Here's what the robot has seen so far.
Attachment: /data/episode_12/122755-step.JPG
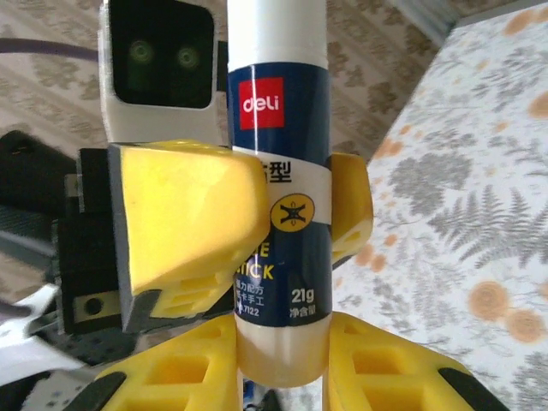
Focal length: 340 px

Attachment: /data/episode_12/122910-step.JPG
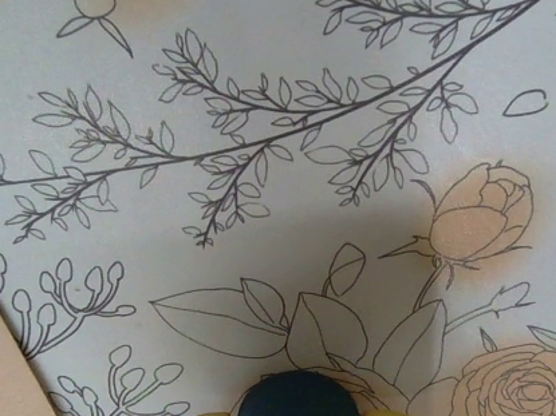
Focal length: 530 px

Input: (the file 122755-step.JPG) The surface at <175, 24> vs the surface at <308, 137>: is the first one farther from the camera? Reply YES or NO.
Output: YES
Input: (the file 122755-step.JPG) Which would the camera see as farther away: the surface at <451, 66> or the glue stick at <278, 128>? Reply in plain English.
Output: My answer is the surface at <451, 66>.
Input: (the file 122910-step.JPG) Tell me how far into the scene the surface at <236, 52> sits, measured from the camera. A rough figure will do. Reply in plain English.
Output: 8 cm from the camera.
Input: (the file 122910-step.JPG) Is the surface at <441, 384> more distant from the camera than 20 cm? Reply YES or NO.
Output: NO
